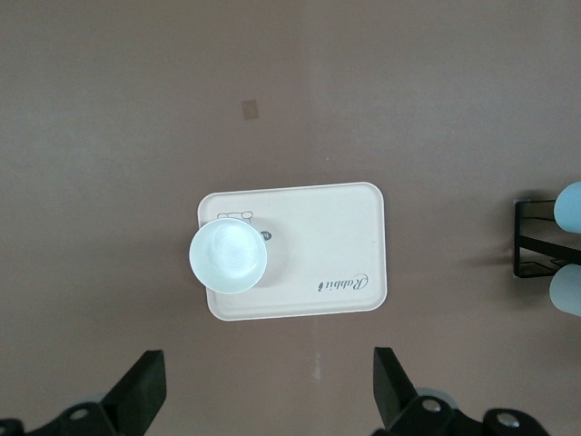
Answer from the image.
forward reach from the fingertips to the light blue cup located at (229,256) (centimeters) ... 41.4
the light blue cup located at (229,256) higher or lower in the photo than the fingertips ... higher
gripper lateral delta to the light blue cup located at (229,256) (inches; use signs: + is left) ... +3.8
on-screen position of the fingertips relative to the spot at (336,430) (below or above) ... above
